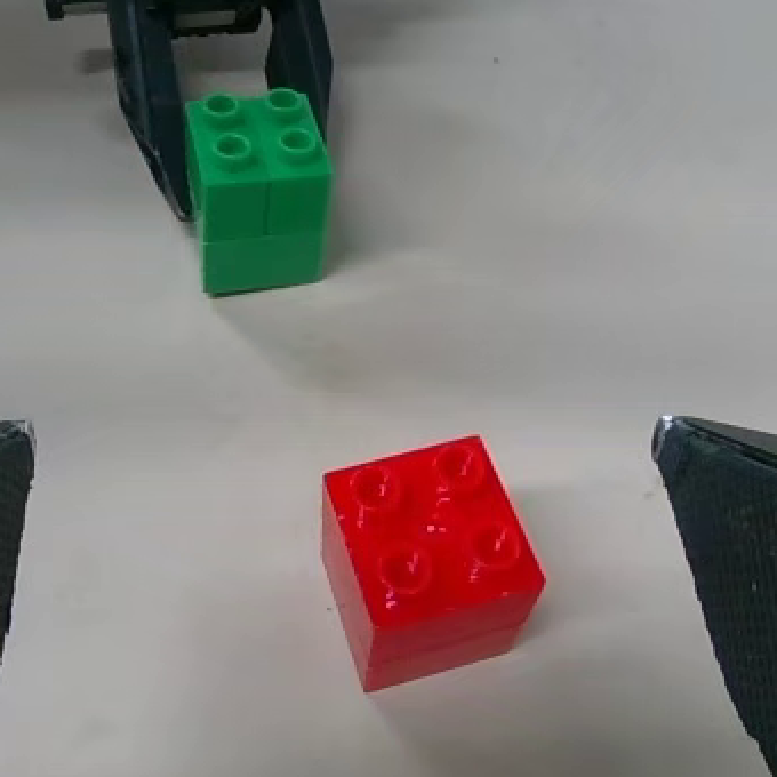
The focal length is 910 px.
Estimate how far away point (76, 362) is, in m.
0.223
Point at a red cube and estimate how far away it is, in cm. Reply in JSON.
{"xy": [437, 579], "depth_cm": 15.2}
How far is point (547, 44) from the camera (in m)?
0.291
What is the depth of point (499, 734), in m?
0.166
